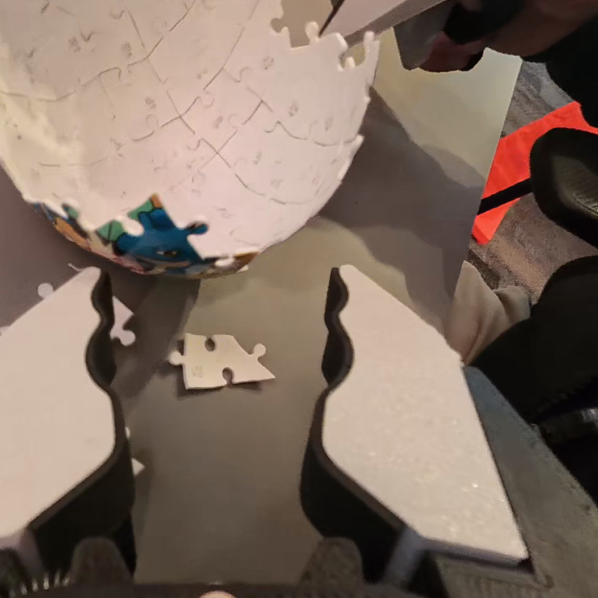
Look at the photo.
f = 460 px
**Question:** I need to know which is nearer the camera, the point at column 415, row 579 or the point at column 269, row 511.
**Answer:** The point at column 415, row 579

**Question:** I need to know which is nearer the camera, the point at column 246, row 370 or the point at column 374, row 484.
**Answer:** The point at column 374, row 484

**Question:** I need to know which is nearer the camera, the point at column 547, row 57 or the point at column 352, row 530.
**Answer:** The point at column 352, row 530

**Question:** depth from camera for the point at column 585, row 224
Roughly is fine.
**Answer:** 30 cm

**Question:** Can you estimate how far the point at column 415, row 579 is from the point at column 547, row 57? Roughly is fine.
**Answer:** 33 cm

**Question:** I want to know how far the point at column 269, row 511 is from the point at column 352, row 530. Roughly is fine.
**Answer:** 13 cm

